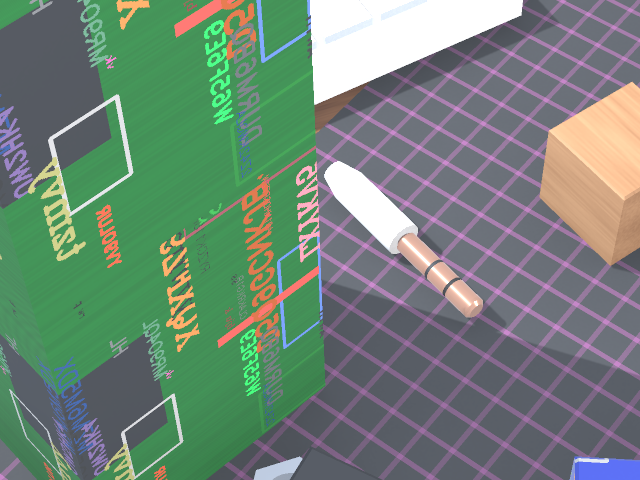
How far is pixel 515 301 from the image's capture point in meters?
0.419

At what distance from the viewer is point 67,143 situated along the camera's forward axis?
0.269 metres

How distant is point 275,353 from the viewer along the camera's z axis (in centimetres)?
37.2

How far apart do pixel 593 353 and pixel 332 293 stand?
0.071 meters

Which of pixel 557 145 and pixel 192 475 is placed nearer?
pixel 192 475

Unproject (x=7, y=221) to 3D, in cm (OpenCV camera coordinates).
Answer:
(-5.4, -0.3, 27.1)

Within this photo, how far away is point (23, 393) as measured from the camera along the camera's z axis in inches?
13.47

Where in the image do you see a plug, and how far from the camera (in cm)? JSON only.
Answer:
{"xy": [398, 234], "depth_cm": 42.2}

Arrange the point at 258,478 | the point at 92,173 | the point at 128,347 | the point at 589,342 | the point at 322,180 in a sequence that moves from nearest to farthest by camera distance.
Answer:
the point at 92,173
the point at 128,347
the point at 258,478
the point at 589,342
the point at 322,180

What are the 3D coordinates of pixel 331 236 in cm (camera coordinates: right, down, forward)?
(0.3, -0.1, 43.3)

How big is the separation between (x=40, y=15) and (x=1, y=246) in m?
0.054

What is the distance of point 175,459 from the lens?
1.212 feet

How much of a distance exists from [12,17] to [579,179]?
0.210m

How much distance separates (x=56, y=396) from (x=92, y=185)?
0.057m

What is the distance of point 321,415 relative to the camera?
399mm

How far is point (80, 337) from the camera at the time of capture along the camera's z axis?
0.309 m

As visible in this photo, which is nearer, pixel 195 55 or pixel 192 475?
pixel 195 55

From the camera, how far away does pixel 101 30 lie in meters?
0.258
